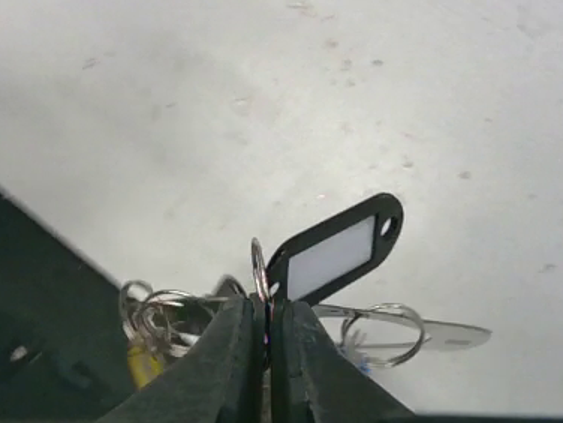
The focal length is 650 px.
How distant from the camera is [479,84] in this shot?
425mm

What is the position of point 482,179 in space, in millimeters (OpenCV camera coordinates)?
(129, -21, 417)

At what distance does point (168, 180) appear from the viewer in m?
0.442

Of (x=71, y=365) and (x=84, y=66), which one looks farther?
(x=84, y=66)

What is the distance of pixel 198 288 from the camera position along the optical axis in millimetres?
430

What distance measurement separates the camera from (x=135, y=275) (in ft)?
1.431

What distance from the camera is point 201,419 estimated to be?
75 millimetres

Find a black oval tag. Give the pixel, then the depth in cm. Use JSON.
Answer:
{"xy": [337, 252], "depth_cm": 15.4}

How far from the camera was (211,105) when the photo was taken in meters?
0.445

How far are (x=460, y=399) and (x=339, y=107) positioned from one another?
7.96 inches

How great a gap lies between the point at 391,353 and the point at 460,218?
0.316 ft

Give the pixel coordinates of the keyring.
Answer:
(256,267)

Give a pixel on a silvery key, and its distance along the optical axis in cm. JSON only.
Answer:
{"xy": [434, 335], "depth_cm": 40.9}

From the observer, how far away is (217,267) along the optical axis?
1.411 ft

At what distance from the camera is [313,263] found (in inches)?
5.99

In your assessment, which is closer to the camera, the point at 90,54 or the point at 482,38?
the point at 482,38

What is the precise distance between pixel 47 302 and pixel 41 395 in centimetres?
6.2

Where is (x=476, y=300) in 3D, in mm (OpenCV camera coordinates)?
(123, 56, 408)

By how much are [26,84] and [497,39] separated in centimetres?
32.7
